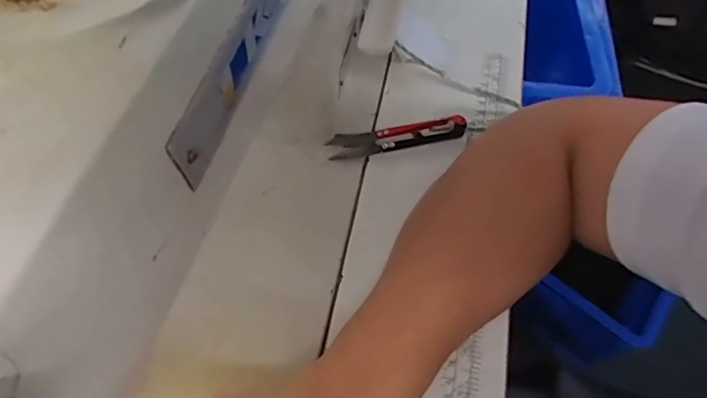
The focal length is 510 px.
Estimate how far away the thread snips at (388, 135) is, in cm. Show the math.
Endpoints: (324, 145), (467, 122)
Real size: about 10.8 cm
Apparent size = sqrt((467 - 324)^2 + (145 - 122)^2) = 145 px
Depth = focal length * real size / apparent size = 510 * 10.8 / 145 = 38.0 cm
